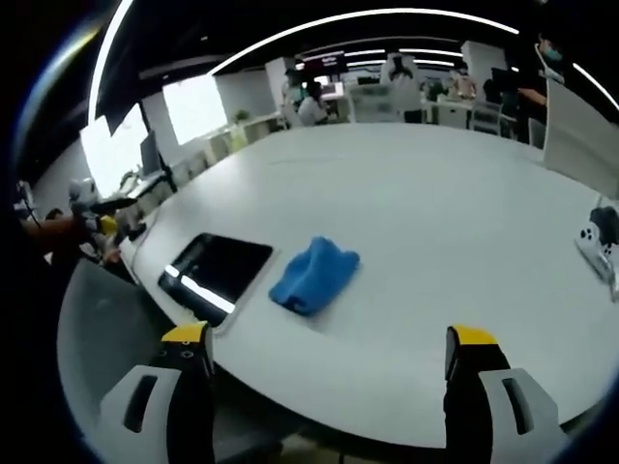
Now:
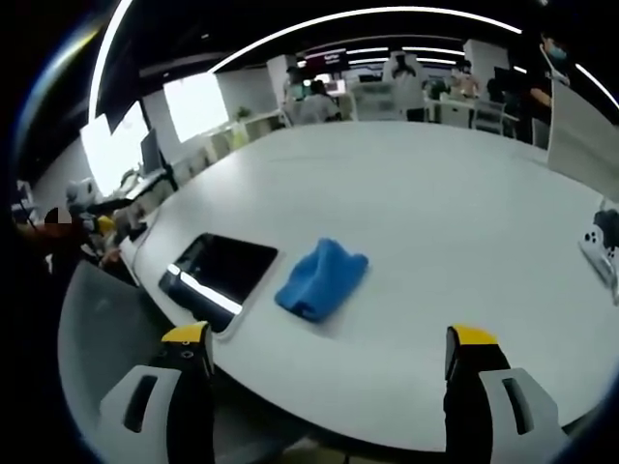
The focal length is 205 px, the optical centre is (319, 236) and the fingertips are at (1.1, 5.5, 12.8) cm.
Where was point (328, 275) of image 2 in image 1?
[320, 272]
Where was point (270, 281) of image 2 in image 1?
[264, 278]
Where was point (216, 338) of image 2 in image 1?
[213, 335]
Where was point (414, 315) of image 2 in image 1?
[406, 313]
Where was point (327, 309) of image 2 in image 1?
[319, 304]
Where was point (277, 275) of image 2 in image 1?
[271, 272]
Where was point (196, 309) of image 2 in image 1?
[195, 308]
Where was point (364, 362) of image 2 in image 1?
[356, 357]
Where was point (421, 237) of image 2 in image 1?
[414, 236]
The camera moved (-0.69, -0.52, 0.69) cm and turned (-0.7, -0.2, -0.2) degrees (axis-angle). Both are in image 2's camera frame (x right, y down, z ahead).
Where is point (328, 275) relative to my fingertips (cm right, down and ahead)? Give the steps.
Same point in image 1: (320, 272)
Lens distortion: small
Corrected for the turn = (320, 272) rotated by (0.7, 0.2, 0.2) degrees = (321, 269)
Disparity in x = 321 - 328 = -7 px, too small to triangulate
Estimated depth ≈ 21.9 cm
Right of the camera = (x - centre x) · depth / focal length = (328 - 319) · 21.9 / 205 = 1.0 cm
Down from the camera = (y - centre y) · depth / focal length = (275 - 236) · 21.9 / 205 = 4.2 cm
From the fingertips = (right, down, depth) - fingertips = (1.0, 4.2, 21.9) - (1.1, 5.5, 12.8) = (-0.1, -1.3, 9.1) cm
Between the fingers? no
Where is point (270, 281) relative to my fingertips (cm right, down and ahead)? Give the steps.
Same point in image 1: (264, 278)
Lens distortion: small
Corrected for the turn = (264, 278) rotated by (0.7, 0.2, 0.2) degrees = (265, 275)
Disparity in y = 275 - 281 = -6 px, too small to triangulate
Estimated depth ≈ 26.7 cm
Right of the camera ≈ -6.7 cm
Down from the camera ≈ 6.1 cm
From the fingertips = (right, down, depth) - fingertips = (-6.7, 6.1, 26.7) - (1.1, 5.5, 12.8) = (-7.8, 0.6, 13.9) cm
Between the fingers? no
